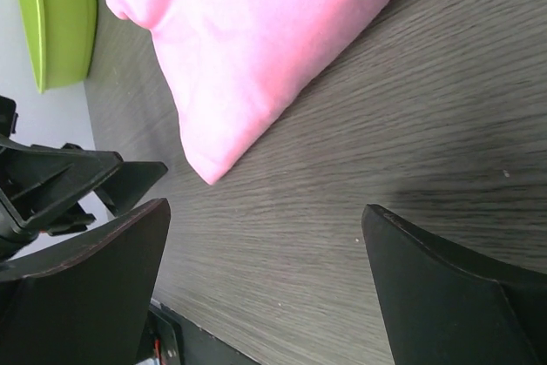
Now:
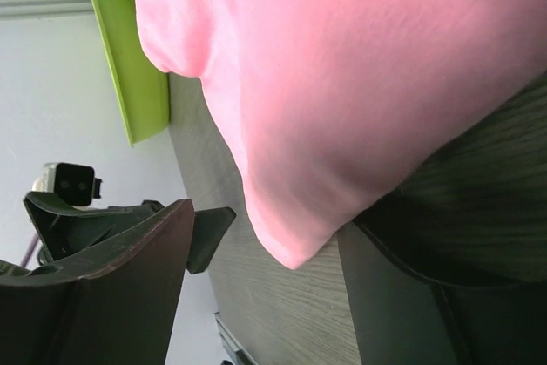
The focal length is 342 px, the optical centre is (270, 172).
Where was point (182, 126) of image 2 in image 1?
[104, 80]
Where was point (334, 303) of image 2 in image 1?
[239, 207]
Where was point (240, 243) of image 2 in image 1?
[160, 183]
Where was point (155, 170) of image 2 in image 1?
[63, 122]
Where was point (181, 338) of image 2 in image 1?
hidden
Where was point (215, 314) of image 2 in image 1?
hidden
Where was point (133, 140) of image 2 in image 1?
[46, 86]
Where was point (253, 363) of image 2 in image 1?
[152, 300]
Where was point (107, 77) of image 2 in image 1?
[16, 15]
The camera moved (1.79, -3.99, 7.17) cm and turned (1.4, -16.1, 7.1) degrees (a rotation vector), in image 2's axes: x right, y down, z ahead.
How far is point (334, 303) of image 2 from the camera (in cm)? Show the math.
In image 1: (239, 207)
Lens distortion: small
With the camera's turn undone = (239, 207) rotated by (-1.4, 16.1, -7.1) degrees = (341, 214)
Disparity in y = 214 - 303 = -89 px
Pixels from centre = 214 - 172 = 42 px
Depth = (focal length * move down - pixels from centre * move ahead) / disparity = (342 * (-3.99) - 42 * 7.17) / (-89) = (-1364.58 - 301.14) / (-89) = -1665.72 / (-89) = 18.7 cm
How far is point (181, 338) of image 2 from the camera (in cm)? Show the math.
In image 1: hidden, so can't triangulate
Estimated depth: about 68.9 cm
